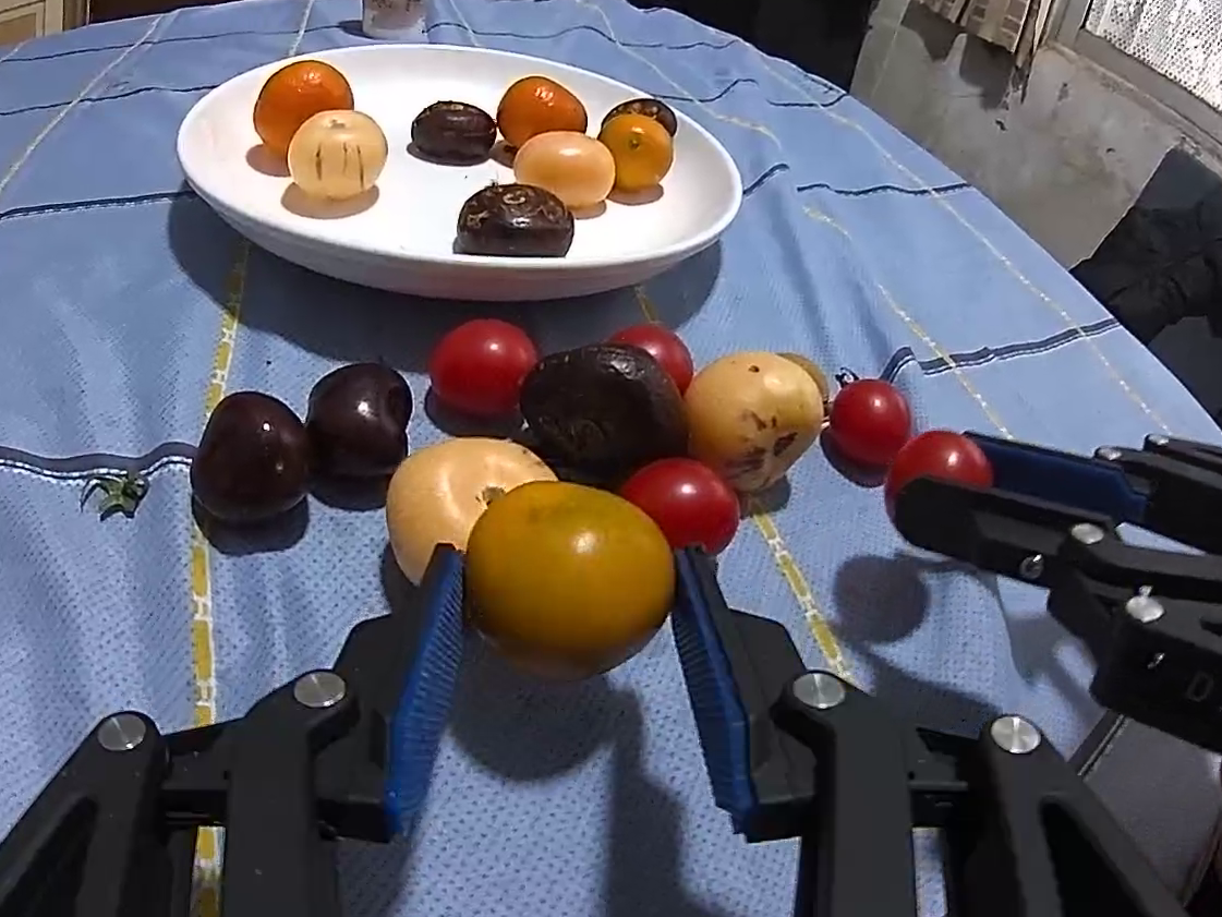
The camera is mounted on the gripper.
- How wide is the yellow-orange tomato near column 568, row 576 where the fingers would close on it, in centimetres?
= 3.7
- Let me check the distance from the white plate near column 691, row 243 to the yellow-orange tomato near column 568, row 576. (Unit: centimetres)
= 15.6
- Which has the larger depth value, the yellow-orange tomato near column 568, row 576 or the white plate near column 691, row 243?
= white plate
